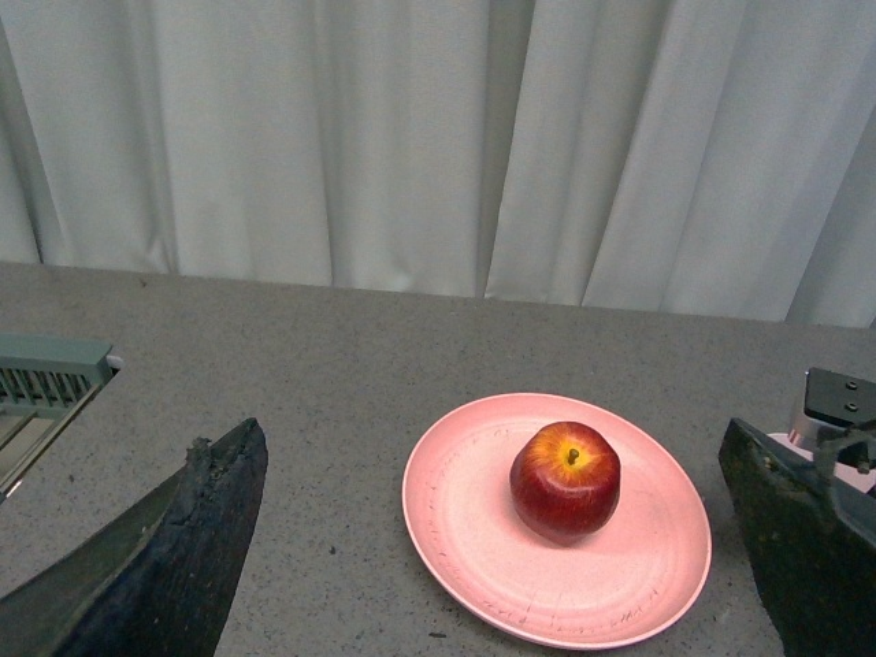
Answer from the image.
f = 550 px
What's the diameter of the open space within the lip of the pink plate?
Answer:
212 mm
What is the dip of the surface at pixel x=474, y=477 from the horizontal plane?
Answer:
5 degrees
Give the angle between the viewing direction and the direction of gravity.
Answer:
57 degrees
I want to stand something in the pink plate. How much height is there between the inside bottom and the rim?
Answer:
23 mm
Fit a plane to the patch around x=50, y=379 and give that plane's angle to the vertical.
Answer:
3 degrees
